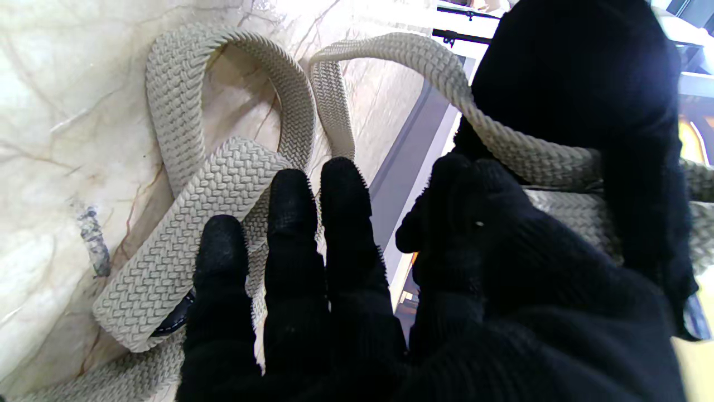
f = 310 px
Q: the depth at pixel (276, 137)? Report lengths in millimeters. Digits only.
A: 268
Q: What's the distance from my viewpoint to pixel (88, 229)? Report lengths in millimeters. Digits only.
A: 142
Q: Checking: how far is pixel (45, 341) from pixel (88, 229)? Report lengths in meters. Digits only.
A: 0.055
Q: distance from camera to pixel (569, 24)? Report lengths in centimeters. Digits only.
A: 11.9
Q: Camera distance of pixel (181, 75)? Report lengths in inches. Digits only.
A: 5.4
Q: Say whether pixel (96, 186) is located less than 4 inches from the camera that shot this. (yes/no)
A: No.
